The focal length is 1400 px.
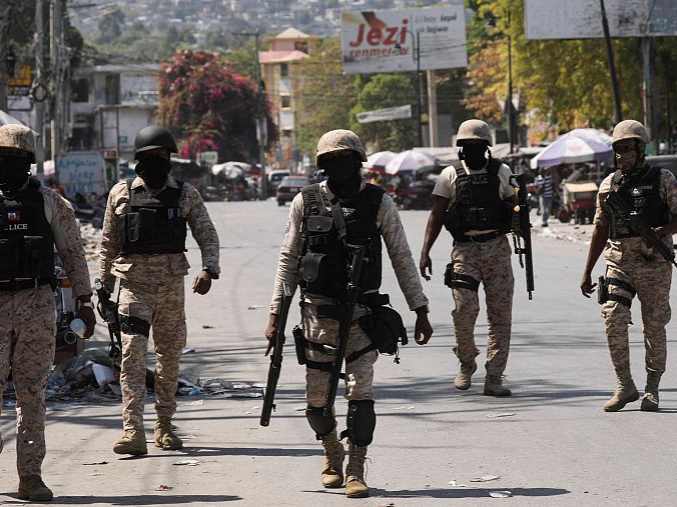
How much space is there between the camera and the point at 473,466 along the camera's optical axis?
7288mm

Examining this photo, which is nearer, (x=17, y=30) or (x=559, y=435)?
(x=559, y=435)

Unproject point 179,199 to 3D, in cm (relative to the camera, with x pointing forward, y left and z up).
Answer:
(814, 92, 32)

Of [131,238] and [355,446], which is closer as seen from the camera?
[355,446]

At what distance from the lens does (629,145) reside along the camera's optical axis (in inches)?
351

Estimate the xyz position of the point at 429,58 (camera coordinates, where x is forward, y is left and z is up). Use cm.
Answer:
(7745, -501, 1080)

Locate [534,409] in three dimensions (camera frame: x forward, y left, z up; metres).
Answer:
(9.11, -1.27, -1.02)

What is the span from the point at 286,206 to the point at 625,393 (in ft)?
179

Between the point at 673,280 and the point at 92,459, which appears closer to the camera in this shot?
the point at 92,459

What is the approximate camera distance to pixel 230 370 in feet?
38.5

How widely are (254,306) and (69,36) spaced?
63.0m

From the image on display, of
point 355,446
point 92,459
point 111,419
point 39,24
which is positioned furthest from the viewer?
point 39,24

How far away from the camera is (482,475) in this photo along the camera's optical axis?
7.04m

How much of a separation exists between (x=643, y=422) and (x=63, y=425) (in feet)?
12.2

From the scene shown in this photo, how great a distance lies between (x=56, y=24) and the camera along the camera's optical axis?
159 feet

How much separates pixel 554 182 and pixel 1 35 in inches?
729

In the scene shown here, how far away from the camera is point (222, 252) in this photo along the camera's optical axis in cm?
2983

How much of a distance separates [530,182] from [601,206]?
4395 centimetres

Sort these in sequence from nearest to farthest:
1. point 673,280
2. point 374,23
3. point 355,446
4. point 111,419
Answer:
1. point 355,446
2. point 111,419
3. point 673,280
4. point 374,23

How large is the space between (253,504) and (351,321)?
3.18 feet

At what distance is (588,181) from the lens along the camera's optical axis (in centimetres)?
4149

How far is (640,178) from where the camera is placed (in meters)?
9.02

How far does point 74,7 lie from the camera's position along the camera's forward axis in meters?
53.1
